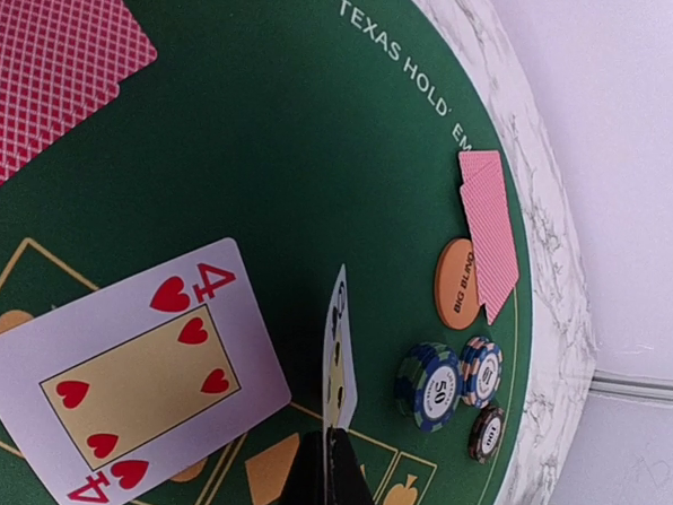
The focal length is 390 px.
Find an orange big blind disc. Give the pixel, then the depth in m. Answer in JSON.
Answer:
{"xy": [455, 283], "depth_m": 0.197}

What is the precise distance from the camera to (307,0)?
0.14m

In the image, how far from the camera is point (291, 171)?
0.442ft

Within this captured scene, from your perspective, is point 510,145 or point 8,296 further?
point 510,145

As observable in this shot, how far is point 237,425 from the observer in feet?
0.39

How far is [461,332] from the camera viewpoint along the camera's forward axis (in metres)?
0.21

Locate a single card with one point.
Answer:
(340, 348)

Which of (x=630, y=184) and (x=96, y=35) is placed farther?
(x=630, y=184)

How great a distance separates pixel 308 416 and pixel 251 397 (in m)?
0.03

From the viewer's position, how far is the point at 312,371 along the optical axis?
0.14m

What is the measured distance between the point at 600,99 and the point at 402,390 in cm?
33.0

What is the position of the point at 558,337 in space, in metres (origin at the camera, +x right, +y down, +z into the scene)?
(0.228, 0.087, 0.350)

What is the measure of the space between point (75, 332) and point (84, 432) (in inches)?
1.16

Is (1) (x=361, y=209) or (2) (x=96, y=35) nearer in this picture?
(2) (x=96, y=35)

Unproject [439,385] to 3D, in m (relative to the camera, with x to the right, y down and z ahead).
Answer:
(0.049, 0.063, 0.172)

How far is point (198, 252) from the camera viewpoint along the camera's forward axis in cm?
11.2

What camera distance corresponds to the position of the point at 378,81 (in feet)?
0.55

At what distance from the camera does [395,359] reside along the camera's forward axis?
0.17 metres
